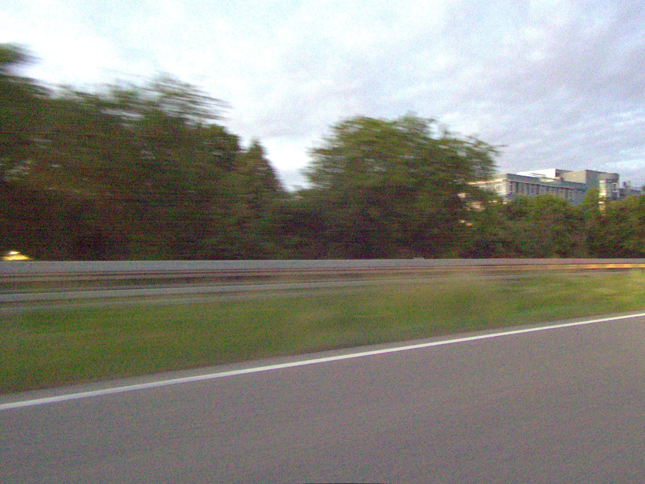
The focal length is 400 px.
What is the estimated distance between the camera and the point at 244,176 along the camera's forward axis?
32589 millimetres

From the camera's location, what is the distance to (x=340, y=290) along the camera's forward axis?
8.07m

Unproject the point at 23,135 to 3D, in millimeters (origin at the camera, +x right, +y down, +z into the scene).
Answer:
(-13284, -4556, 18597)

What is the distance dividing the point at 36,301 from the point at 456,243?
1078 inches

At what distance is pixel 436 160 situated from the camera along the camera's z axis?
26361mm

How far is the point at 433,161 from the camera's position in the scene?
24.1 m

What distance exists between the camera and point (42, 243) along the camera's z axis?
59.2 feet

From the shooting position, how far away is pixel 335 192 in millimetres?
23361

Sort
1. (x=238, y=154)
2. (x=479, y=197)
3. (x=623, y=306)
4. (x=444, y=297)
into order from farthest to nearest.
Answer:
(x=238, y=154)
(x=479, y=197)
(x=623, y=306)
(x=444, y=297)

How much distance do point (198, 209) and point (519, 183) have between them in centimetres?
6142

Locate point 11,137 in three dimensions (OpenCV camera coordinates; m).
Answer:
(-12.11, -3.91, 16.31)

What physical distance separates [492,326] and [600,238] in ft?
185

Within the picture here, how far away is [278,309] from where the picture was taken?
711cm

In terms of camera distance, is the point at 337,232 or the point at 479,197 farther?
the point at 479,197

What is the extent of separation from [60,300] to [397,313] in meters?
5.50

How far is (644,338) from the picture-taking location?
618cm

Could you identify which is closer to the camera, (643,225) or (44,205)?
(44,205)

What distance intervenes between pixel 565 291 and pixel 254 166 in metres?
25.8

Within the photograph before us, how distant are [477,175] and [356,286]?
67.3 feet

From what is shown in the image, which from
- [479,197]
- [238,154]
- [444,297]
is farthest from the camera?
[238,154]

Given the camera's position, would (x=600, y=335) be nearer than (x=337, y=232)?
Yes

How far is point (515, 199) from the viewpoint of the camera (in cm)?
5682

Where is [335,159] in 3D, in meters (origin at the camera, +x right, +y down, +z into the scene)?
(0.93, -5.64, 28.13)
